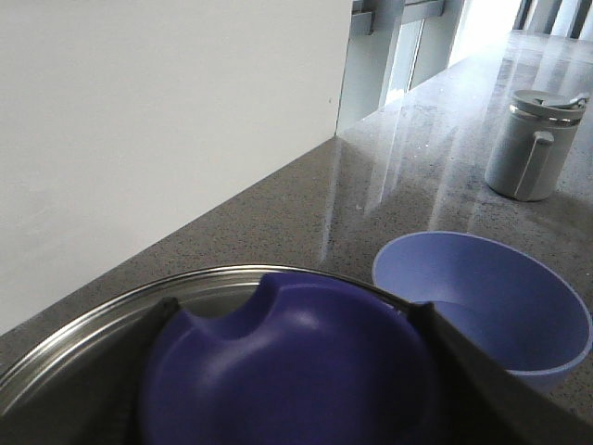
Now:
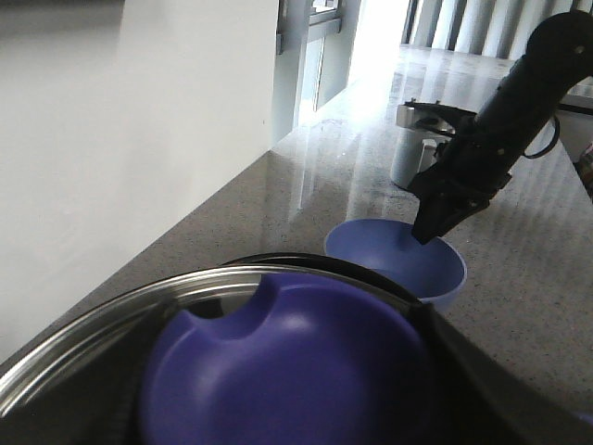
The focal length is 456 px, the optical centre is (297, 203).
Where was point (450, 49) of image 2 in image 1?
[573, 37]
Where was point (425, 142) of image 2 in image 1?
[538, 135]
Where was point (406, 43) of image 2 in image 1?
[519, 28]
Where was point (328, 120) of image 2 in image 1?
[414, 105]
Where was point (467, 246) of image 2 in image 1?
[587, 282]
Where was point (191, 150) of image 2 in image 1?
[226, 125]
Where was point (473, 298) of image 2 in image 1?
out of view
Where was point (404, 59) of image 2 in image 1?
[516, 45]
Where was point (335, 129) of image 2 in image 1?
[421, 116]
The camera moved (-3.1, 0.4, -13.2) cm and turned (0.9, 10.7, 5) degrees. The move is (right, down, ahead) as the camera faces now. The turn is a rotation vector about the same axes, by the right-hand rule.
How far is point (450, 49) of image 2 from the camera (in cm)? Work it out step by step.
In image 1: (573, 37)
Lens distortion: small
With the camera's turn undone = (573, 37) rotated by (-0.9, -10.7, -5) degrees = (453, 41)
Shift in y = 41 - 49 = -8 px, too small to triangulate
Depth by eye ≈ 225.2 cm
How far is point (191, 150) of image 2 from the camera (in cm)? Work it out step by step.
In image 1: (226, 125)
Lens distortion: small
With the camera's turn undone = (226, 125) rotated by (-0.9, -10.7, -5) degrees = (129, 139)
Shift in x = 129 - 191 = -62 px
Pixels from centre = 129 - 297 = -168 px
Depth = (focal length · move right - pixels from centre · move ahead) / shift = (456 · (-3.1) - (-168) · (-13.2)) / (-62) = (-1413.6 - 2217.6) / (-62) = -3631.2 / (-62) = 58.6 cm
